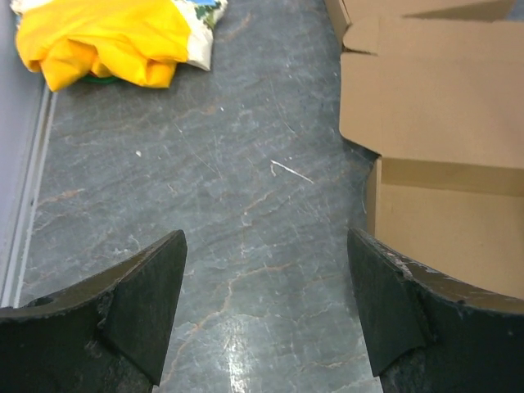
Input: left or right of the gripper, the neat carton at (431, 97)?
A. right B. left
Output: A
Input: How far in front of the tool tip does the neat carton at (431, 97) sit along the gripper's pointing direction, ignoring sideways offset?
A. 11 inches B. 2 inches C. 5 inches
Output: A
